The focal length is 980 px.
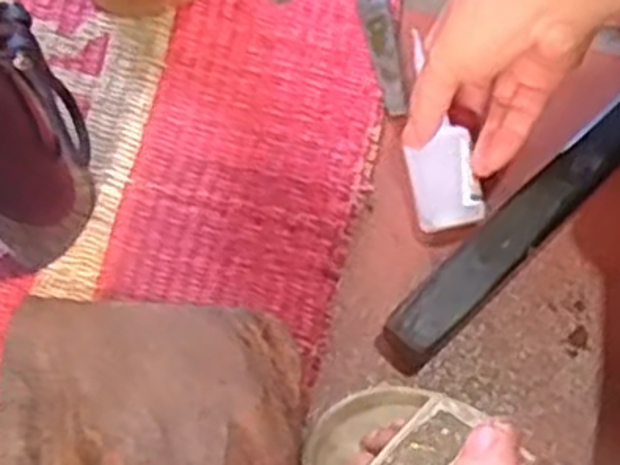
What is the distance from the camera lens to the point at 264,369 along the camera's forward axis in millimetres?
442

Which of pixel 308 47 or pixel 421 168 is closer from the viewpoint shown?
pixel 421 168

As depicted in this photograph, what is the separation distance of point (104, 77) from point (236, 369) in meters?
0.229

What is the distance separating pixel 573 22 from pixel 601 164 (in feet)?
0.362

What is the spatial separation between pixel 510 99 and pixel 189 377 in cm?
22.4

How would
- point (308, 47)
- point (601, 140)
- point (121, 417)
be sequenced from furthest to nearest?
1. point (308, 47)
2. point (601, 140)
3. point (121, 417)

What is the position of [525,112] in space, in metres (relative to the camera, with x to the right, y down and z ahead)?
(0.110, -0.060, 0.509)

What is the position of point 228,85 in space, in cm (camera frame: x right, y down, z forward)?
(-4.8, -8.5, 58.7)

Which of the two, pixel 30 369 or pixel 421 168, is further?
pixel 421 168

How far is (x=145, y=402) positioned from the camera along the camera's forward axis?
0.433 metres

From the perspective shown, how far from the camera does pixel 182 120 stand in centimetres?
58.0

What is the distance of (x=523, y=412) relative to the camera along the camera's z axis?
1.709ft

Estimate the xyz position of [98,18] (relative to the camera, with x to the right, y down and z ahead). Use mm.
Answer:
(-126, -126, 600)

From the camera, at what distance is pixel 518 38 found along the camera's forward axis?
1.507 feet

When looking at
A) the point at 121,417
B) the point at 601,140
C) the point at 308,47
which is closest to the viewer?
the point at 121,417

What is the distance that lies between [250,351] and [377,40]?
23.0 cm

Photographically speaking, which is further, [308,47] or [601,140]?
[308,47]

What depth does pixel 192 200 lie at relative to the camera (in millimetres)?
564

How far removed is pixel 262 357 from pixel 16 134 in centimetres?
15.5

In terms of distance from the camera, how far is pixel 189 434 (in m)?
0.427

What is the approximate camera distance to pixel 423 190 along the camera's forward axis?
1.757 ft

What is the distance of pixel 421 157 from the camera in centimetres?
53.4

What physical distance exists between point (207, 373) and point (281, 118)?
19.3cm
